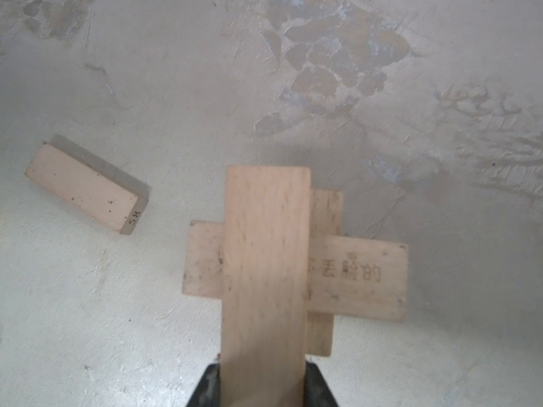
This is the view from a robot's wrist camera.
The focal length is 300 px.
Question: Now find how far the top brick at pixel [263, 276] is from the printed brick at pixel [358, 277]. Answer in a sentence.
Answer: A string stretched from the printed brick at pixel [358, 277] to the top brick at pixel [263, 276] would measure 3.5cm.

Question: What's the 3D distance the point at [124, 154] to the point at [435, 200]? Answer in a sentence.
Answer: In the real scene, the point at [124, 154] and the point at [435, 200] are separated by 20.5cm, point to point.

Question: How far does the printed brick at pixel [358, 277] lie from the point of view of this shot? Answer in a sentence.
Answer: Looking through the camera, the printed brick at pixel [358, 277] is about 10.0cm away.

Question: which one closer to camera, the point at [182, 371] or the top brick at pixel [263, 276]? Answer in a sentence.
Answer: Comparing the point at [182, 371] and the top brick at pixel [263, 276], the smaller distance from the camera belongs to the top brick at pixel [263, 276].

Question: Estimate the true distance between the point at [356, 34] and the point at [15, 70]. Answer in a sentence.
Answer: distance from the point at [356, 34] to the point at [15, 70] is roughly 24.4cm

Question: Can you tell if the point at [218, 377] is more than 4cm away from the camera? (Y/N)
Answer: Y

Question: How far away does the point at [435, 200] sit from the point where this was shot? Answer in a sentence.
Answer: In camera coordinates, the point at [435, 200] has a depth of 19.0cm.

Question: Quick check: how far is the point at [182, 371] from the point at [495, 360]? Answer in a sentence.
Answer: The point at [495, 360] lies at a distance from the point at [182, 371] of about 18.6cm.

